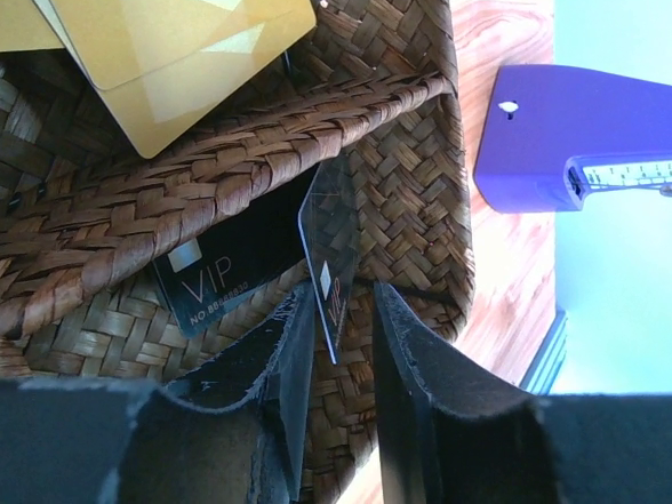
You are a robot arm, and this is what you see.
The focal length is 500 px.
Distance from the fingertips to the brown woven tray near (16, 297): 92 millimeters.
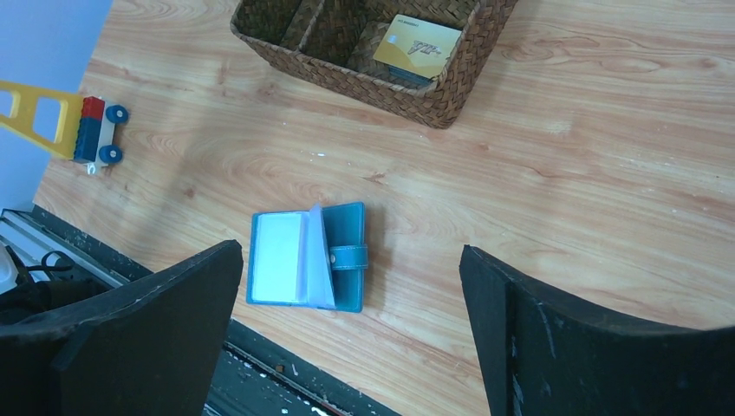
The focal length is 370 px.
Distance from the fingertips to the gold VIP credit card near (417, 43): 292 millimeters.
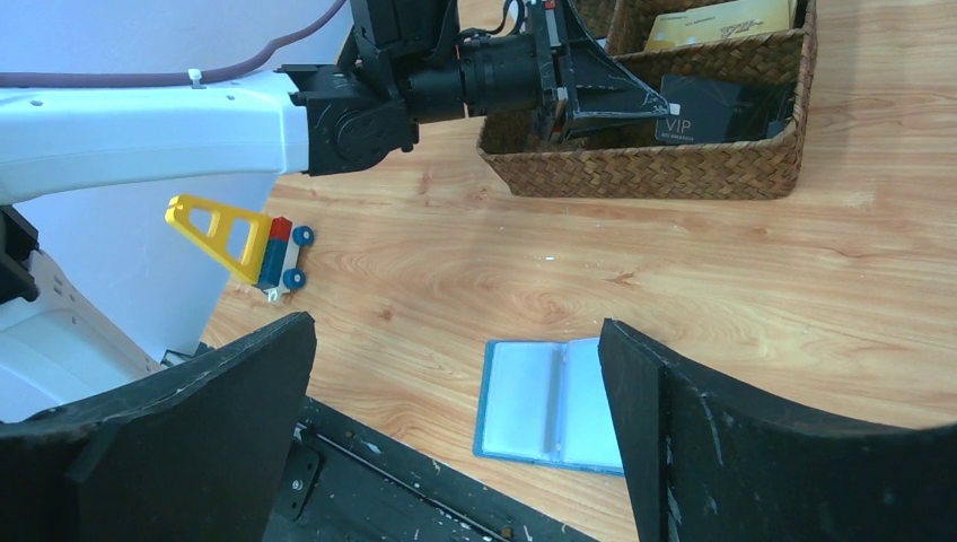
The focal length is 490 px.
Distance from the fingertips to the black VIP card near (729, 110): 364 millimeters.
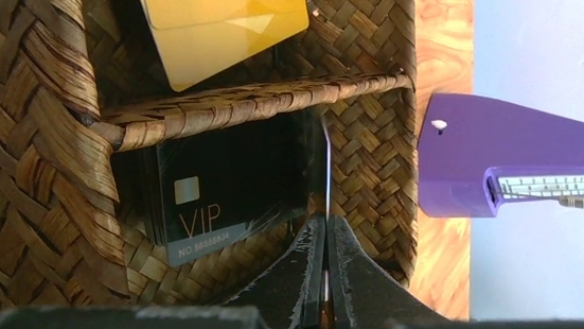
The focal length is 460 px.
Distance from the fingertips to the purple metronome near (505, 152): 297 millimeters.
